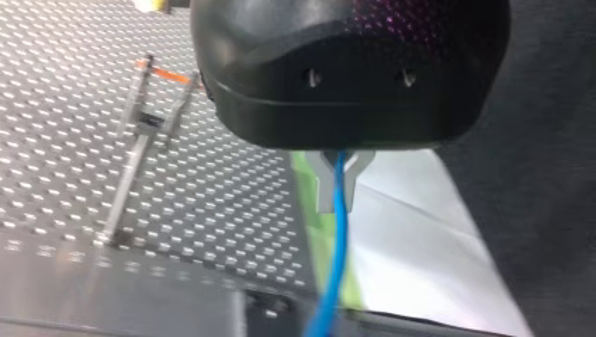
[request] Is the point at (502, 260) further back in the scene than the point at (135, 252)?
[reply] Yes.
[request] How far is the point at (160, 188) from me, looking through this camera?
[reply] About 40.4 cm.
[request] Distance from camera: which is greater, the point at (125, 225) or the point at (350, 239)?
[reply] The point at (350, 239).
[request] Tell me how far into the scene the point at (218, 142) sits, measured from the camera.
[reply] About 49.7 cm.
